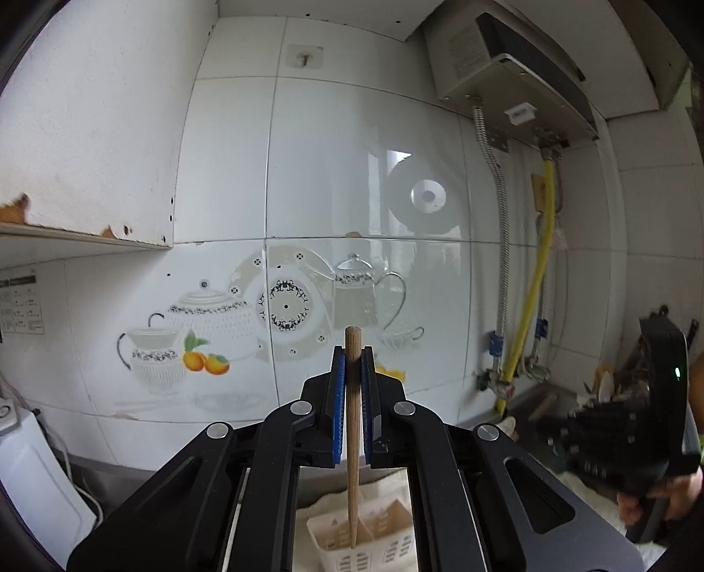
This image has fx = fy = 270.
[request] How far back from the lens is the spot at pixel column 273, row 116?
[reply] It's roughly 30.8cm from the lens.
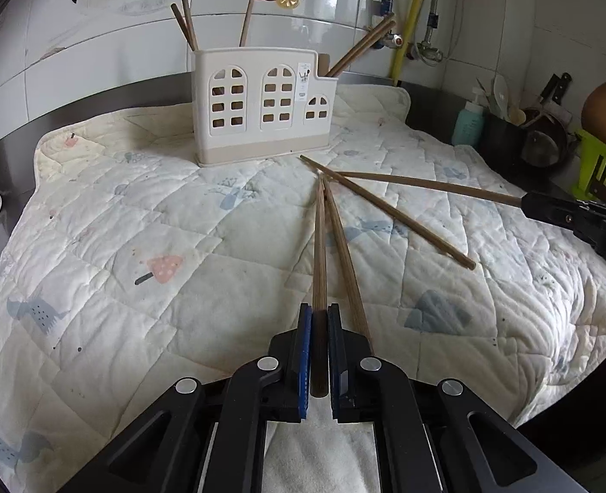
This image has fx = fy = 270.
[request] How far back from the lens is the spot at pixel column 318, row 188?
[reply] It's roughly 26.1cm from the lens.
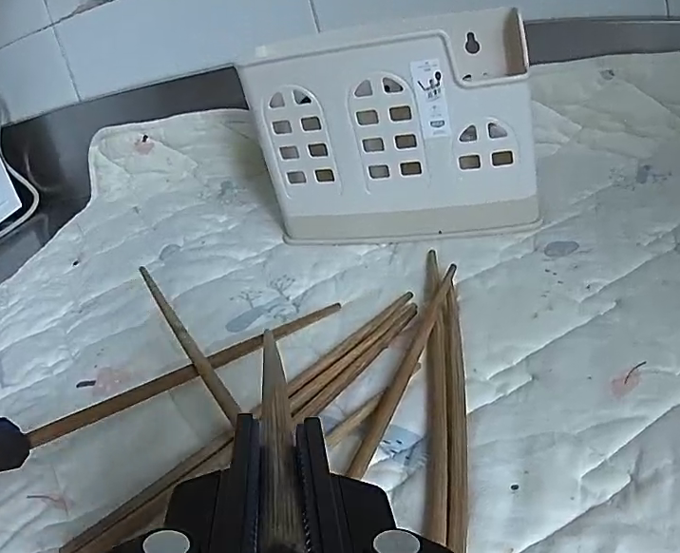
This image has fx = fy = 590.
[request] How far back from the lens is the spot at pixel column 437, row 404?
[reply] It's roughly 26.5cm from the lens.
